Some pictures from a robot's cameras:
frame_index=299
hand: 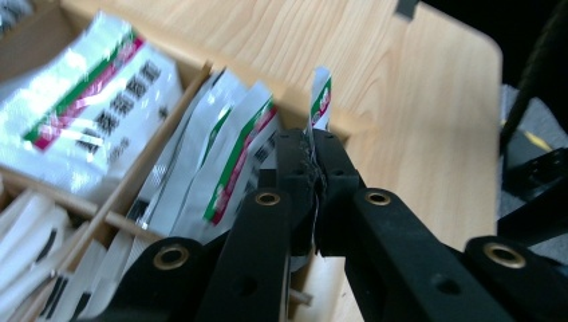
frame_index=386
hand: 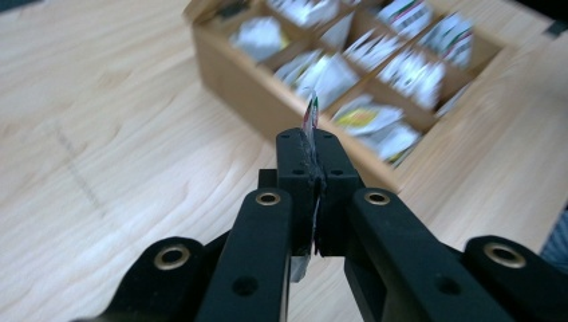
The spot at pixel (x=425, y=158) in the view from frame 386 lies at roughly 20.9 cm from the camera.
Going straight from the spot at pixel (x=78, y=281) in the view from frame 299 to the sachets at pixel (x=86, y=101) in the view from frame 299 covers 6.2 cm.
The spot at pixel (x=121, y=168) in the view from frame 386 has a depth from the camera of 26.1 cm.
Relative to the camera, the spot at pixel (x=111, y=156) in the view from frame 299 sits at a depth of 10.7 cm.
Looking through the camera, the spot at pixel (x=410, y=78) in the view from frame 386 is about 25.9 cm away.
